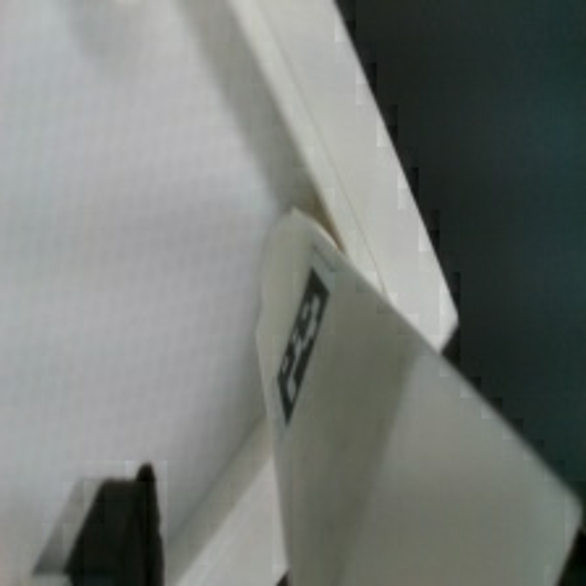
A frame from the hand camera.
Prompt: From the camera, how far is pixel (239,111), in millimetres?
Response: 172

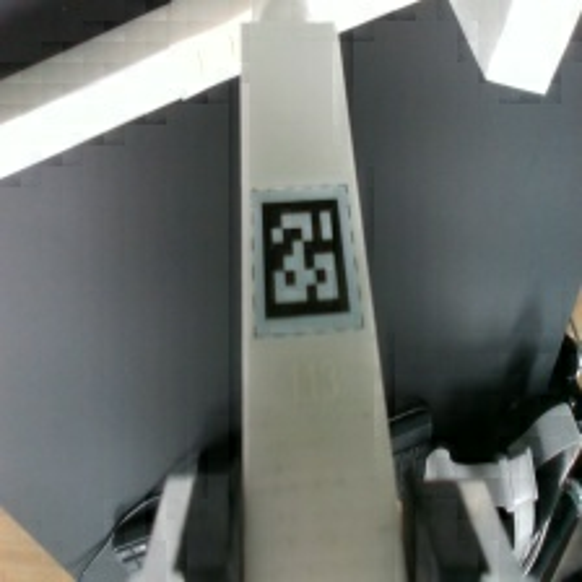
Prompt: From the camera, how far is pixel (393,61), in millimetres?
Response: 310

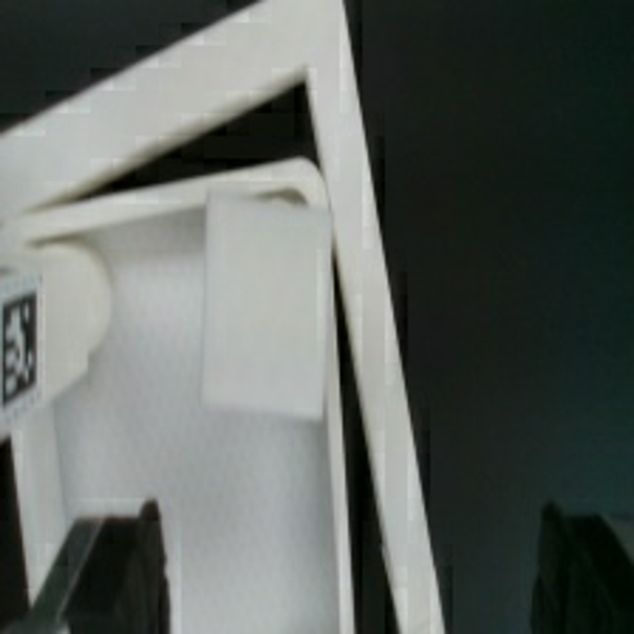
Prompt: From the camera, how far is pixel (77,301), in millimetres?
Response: 197

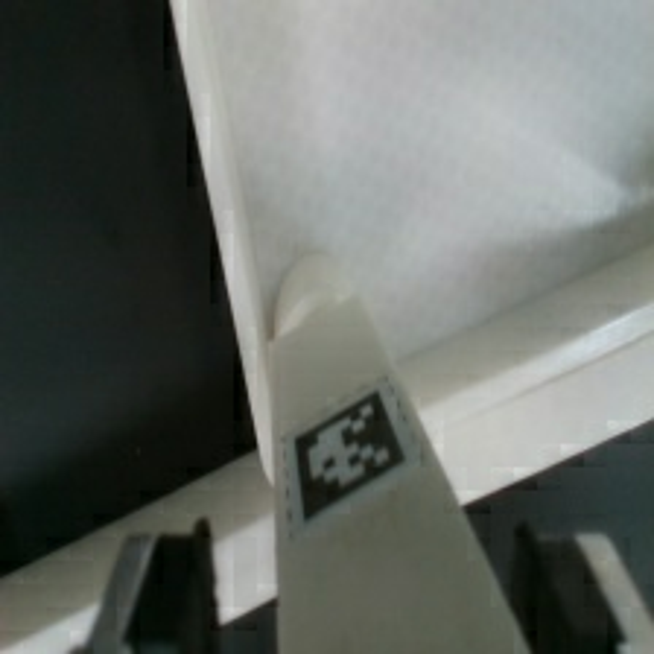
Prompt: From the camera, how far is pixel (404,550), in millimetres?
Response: 79

